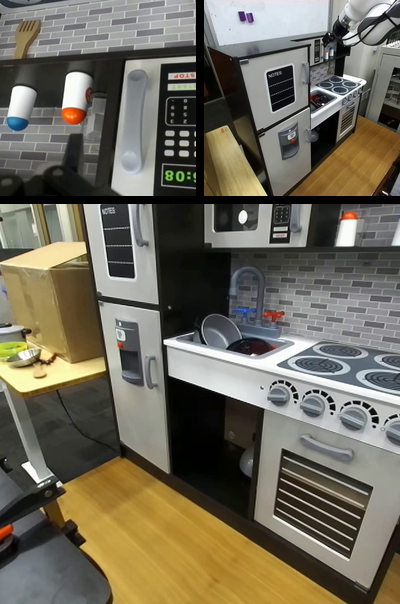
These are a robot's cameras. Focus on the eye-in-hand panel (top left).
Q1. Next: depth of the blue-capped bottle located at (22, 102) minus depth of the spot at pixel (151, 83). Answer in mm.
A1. 106 mm

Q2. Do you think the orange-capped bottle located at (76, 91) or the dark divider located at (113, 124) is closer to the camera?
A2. the dark divider

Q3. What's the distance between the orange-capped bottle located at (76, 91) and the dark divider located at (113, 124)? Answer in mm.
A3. 76 mm

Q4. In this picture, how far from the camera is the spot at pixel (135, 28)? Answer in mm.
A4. 464 mm

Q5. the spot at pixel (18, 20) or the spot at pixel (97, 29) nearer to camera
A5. the spot at pixel (97, 29)

